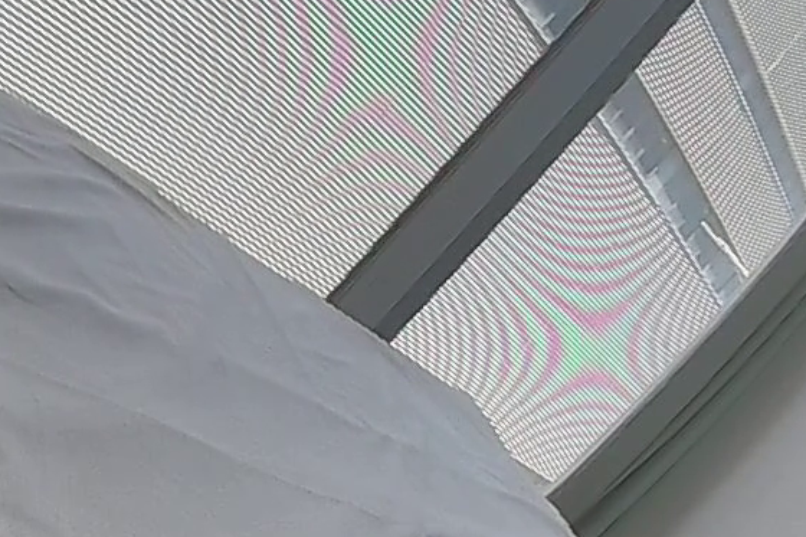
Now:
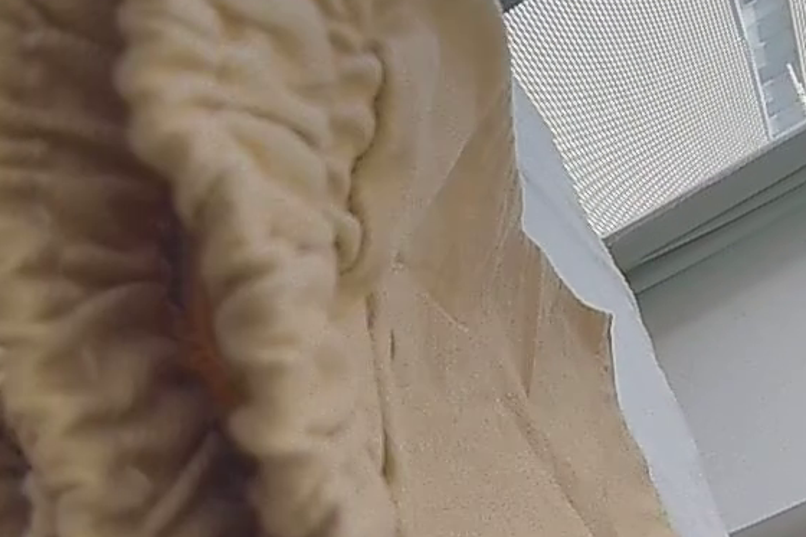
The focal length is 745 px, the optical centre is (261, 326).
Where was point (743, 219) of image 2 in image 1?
[714, 393]
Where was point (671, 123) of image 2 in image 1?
[620, 327]
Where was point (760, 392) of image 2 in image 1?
out of view
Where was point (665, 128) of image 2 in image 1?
[616, 334]
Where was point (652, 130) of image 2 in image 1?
[604, 339]
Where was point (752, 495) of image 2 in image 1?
out of view
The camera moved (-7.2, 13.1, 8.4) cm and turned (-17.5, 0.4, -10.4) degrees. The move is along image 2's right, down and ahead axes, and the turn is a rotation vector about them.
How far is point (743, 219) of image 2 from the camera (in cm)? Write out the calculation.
Match in image 1: (714, 393)
Lens distortion: too large to triangulate
Depth by eye: about 186.3 cm
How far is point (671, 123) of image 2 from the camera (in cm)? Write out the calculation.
Match in image 1: (620, 327)
Lens distortion: too large to triangulate
Depth by eye: about 170.4 cm
